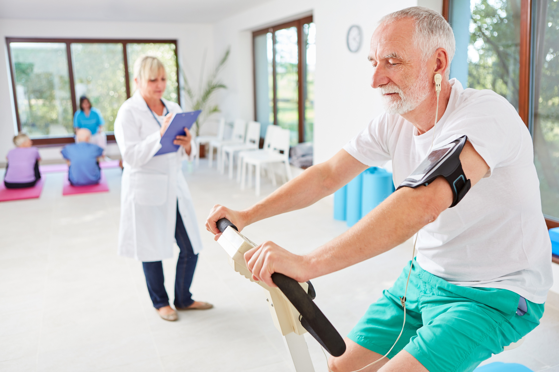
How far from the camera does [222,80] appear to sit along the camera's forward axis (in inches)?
333

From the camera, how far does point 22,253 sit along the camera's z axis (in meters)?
3.65

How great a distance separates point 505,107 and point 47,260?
3.48 meters

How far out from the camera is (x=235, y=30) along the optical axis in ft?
24.9

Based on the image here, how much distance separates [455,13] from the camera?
138 inches

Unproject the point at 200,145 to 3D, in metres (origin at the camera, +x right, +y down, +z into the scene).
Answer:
(-1.52, -0.78, 8.59)

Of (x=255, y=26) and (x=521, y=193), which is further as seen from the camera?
(x=255, y=26)

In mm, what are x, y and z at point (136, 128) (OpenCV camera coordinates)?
(-789, -321, 2459)

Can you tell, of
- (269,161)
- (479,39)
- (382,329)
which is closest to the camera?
(382,329)

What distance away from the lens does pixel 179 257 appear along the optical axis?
8.54ft

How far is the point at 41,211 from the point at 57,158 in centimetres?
371

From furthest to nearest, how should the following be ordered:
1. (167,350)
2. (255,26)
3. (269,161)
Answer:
(255,26), (269,161), (167,350)

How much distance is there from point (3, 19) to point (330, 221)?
6.96 metres

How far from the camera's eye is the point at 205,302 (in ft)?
9.02

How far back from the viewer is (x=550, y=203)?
2.93 metres

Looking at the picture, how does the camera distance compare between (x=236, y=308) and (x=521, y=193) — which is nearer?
(x=521, y=193)

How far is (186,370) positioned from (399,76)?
1662mm

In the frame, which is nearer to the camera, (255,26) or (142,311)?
(142,311)

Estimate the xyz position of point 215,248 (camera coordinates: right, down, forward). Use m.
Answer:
(-0.54, 0.52, 3.72)

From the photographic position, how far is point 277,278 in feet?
2.99

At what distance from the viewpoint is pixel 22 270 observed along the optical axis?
3.30 m

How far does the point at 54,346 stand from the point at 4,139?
6.97 metres

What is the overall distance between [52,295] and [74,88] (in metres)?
6.49
